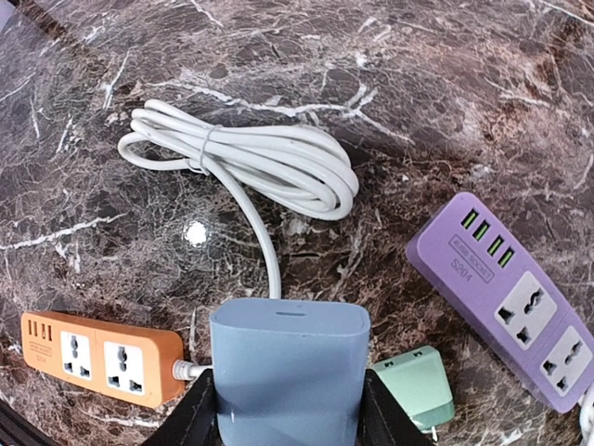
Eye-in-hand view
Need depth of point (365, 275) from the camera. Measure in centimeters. About 19.1 cm.
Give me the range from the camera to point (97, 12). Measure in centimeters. About 30.3 cm.
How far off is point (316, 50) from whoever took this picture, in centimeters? About 22.6 cm.
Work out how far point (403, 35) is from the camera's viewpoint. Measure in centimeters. About 21.5 cm.
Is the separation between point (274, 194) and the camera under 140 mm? No.
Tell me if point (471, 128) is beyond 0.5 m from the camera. No.
